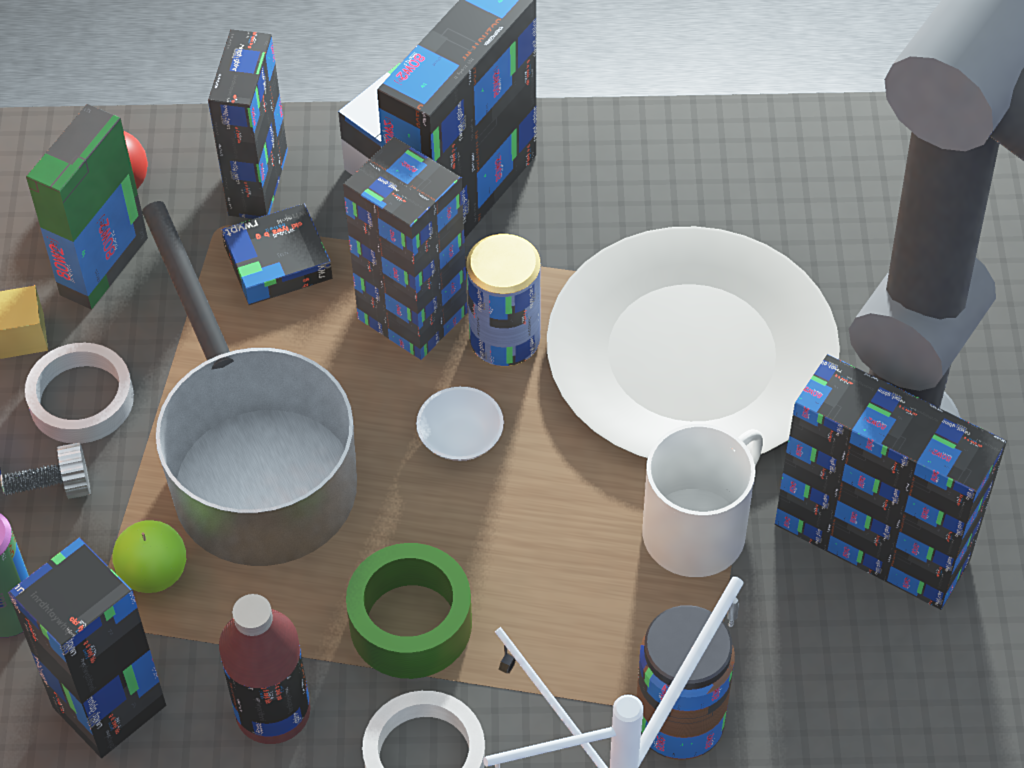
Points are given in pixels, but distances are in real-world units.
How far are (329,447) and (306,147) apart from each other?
1.177ft

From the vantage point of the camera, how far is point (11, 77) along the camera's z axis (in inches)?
130.69

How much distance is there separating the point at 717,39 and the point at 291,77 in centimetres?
61.4

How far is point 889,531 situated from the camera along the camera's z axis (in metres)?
1.960

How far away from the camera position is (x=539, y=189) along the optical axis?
7.461 ft

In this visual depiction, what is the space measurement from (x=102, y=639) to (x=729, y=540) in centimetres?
54.1

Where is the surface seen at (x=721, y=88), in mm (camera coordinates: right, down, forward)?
(297, -419, 3295)

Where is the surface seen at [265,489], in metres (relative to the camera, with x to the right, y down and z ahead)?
(-0.220, 0.094, 2.078)

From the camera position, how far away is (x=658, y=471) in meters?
2.021

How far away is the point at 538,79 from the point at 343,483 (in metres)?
1.407

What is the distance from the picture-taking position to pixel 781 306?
217.9 centimetres

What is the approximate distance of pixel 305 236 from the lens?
7.245 feet

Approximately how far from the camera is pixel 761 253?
86.78 inches

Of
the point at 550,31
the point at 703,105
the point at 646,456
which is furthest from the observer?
the point at 550,31

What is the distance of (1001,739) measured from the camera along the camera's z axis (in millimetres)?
1939

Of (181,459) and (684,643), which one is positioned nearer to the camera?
(684,643)

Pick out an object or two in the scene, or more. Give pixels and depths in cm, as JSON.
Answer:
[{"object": "box", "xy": [277, 254], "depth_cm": 219.6}]

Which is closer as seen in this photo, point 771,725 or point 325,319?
point 771,725
